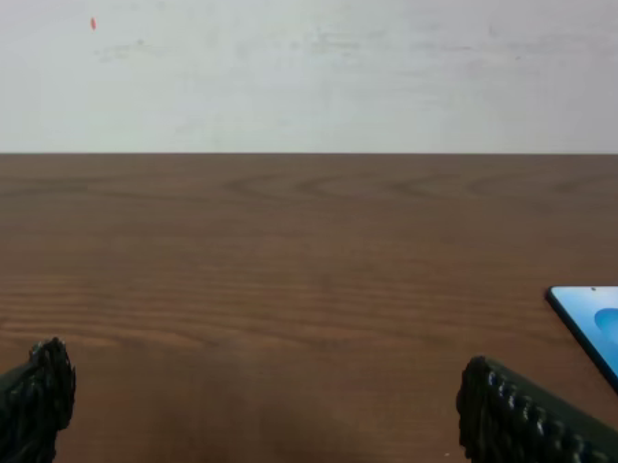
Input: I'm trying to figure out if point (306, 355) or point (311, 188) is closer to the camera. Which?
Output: point (306, 355)
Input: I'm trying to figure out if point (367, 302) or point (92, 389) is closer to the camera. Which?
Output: point (92, 389)
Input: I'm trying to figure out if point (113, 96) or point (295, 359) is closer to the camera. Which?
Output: point (295, 359)
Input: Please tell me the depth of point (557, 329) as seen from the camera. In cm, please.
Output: 35.8 cm
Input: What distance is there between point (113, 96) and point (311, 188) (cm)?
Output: 29.3 cm
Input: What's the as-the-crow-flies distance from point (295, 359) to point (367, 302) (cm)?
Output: 8.6 cm
